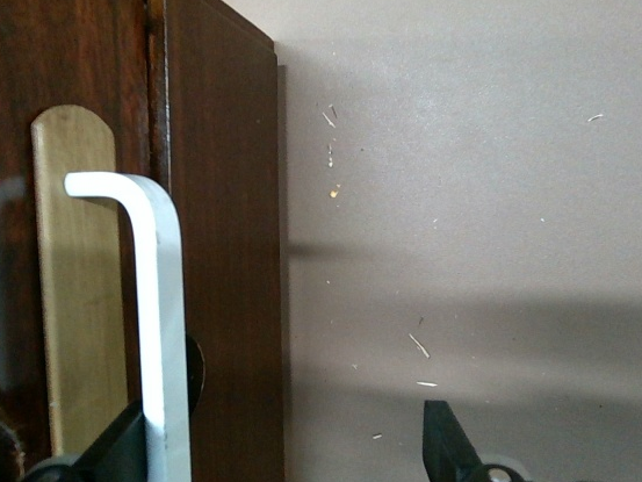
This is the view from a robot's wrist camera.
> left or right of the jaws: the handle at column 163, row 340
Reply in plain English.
Aligning the TCP with the handle at column 163, row 340 requires a shift to the left.
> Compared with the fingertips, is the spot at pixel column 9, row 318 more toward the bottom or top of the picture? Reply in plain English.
The spot at pixel column 9, row 318 is closer to the top edge than the fingertips.
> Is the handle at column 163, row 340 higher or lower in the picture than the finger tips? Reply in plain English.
The handle at column 163, row 340 is higher in the picture.
